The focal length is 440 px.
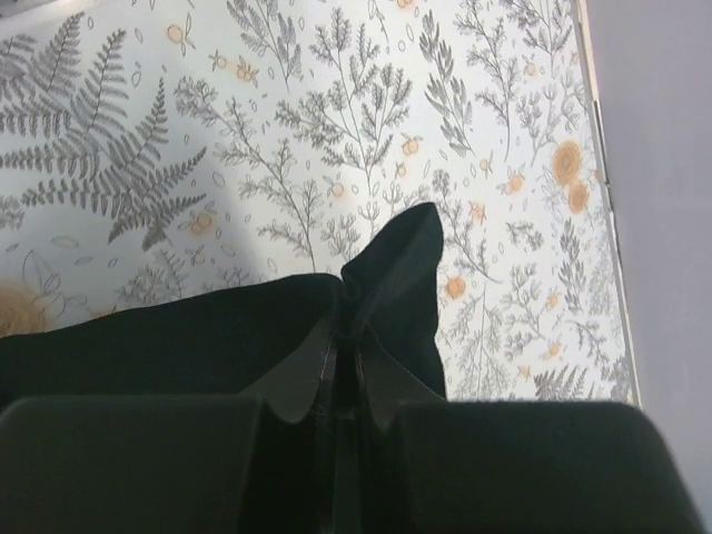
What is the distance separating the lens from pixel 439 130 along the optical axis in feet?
1.097

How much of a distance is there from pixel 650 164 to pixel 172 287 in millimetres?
437

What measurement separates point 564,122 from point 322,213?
0.250 metres

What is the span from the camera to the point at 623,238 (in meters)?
0.479

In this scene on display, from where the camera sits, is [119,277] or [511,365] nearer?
[119,277]

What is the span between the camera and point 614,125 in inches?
16.44

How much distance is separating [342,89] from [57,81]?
0.164m

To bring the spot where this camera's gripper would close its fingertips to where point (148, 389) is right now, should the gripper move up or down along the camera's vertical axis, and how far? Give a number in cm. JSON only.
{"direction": "down", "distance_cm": 5.5}

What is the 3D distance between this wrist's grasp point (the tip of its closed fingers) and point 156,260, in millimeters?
165

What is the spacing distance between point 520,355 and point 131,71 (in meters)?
0.405

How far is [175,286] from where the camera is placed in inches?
10.75

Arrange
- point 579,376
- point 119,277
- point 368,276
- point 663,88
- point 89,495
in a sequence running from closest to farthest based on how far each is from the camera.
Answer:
point 89,495 < point 368,276 < point 119,277 < point 663,88 < point 579,376

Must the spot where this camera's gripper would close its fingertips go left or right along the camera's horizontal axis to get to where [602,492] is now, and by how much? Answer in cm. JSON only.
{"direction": "right", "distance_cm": 1.9}

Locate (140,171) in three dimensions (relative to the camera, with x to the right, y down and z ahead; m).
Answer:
(-0.119, -0.057, 0.250)

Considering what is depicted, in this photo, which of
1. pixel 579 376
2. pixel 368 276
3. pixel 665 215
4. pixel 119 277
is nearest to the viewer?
pixel 368 276

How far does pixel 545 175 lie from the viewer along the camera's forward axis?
397 millimetres

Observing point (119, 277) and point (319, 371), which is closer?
point (319, 371)

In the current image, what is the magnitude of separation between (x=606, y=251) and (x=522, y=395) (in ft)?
0.587

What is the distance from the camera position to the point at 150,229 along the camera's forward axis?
0.851 ft

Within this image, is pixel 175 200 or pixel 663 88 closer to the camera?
pixel 175 200

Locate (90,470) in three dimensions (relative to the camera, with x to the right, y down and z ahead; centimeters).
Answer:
(-1.9, 1.4, 3.1)

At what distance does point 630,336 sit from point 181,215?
0.531 metres

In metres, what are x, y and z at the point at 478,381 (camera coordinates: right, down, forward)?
(0.127, 0.106, 0.420)

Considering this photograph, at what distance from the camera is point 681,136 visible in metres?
0.377

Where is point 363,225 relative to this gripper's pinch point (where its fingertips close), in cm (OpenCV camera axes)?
(1.3, -5.2, 17.4)

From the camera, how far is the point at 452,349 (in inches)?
15.49

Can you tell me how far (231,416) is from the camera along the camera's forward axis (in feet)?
0.110
